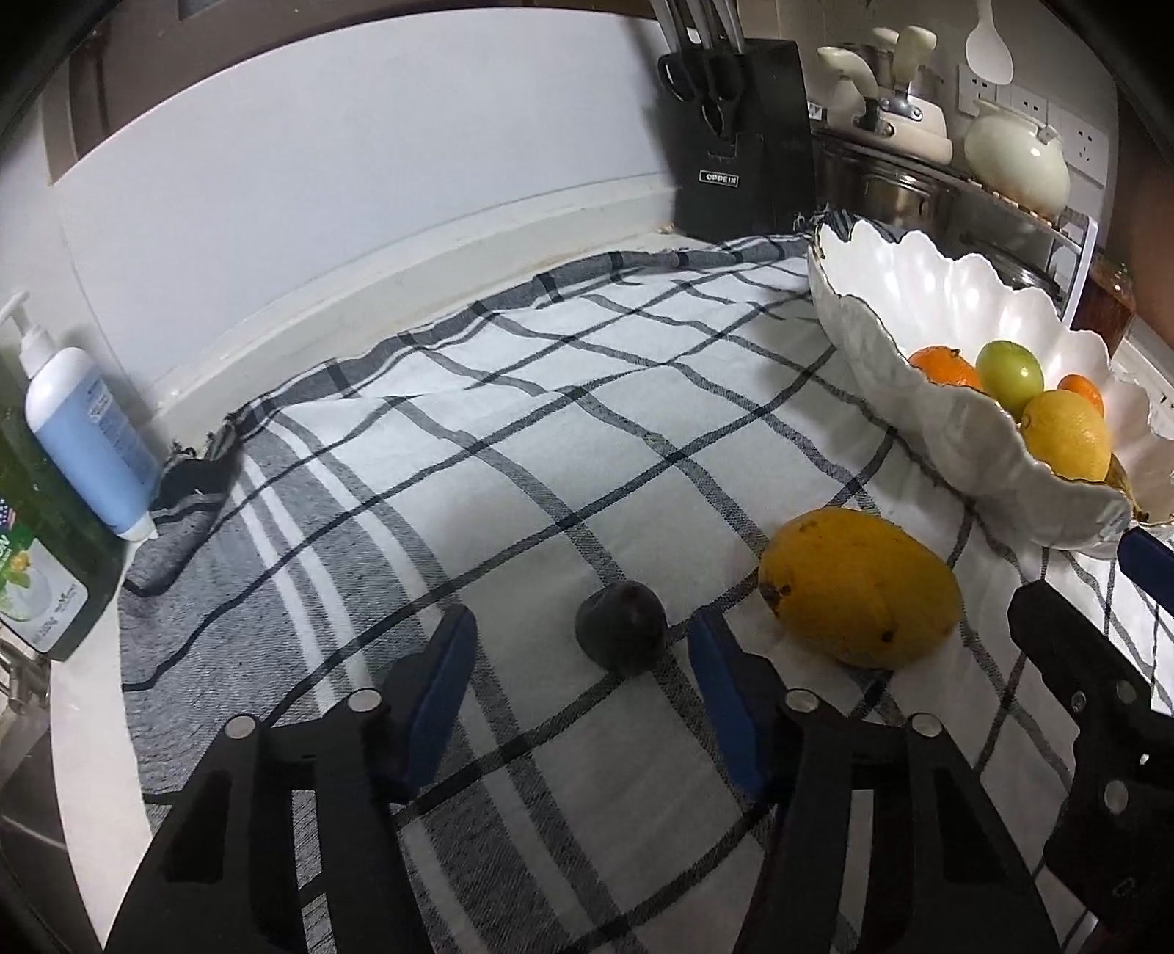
Prompt: Teleop here, how wide is the small dark plum so I can set the jaws?
Response: 2.6 cm.

Prompt: Now find how far the small dark plum at (621, 635) is from the white scalloped bowl at (881, 331).
Response: 14.1 cm.

Prompt: How much is the distance from the checked cloth at (514, 441) to the yellow mango at (859, 588)?
Response: 15.5 cm.

Prompt: What depth does the camera see the white scalloped bowl at?
Response: 13.2 cm.

Prompt: Tell me which of the checked cloth and the yellow mango is more distant from the lens.
Response: The checked cloth.

